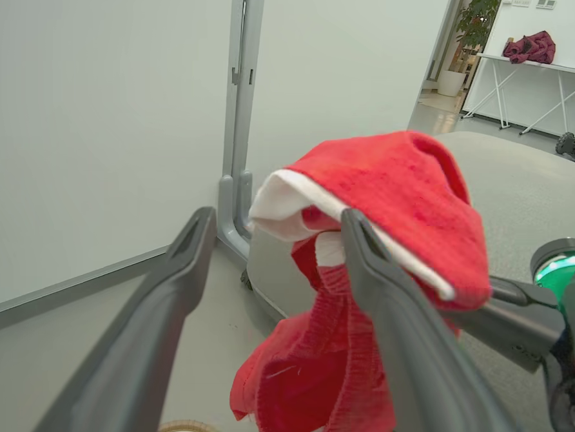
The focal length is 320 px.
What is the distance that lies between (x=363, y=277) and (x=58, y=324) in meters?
0.75

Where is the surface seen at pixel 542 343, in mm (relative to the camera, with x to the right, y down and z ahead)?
(106, 53, 135)

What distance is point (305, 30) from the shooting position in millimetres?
782

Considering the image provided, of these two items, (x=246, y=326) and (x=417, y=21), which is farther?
(x=417, y=21)

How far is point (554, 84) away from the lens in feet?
10.43

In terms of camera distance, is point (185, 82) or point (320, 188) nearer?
point (320, 188)

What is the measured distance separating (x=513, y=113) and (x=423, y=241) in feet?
14.31

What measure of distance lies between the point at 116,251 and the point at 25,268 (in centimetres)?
16.9

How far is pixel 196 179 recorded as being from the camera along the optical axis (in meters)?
0.75

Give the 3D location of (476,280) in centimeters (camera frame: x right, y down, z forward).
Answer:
(6.3, 2.1, 10.8)

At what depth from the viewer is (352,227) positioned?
0.10 m

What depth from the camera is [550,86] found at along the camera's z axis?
3211mm

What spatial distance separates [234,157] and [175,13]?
1.151 ft

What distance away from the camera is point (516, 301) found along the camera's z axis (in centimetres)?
15.0

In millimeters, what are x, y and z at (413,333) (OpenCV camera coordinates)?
(26, 24, 67)

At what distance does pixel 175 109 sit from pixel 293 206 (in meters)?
0.60

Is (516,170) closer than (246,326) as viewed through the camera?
No

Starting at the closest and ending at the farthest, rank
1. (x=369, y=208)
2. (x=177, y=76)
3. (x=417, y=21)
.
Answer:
(x=369, y=208)
(x=177, y=76)
(x=417, y=21)

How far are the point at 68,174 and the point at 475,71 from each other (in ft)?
14.14

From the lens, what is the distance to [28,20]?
397 millimetres

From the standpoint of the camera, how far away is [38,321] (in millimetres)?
610

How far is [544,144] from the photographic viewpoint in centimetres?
317.0

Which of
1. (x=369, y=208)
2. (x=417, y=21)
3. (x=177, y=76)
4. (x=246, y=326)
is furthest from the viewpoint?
(x=417, y=21)
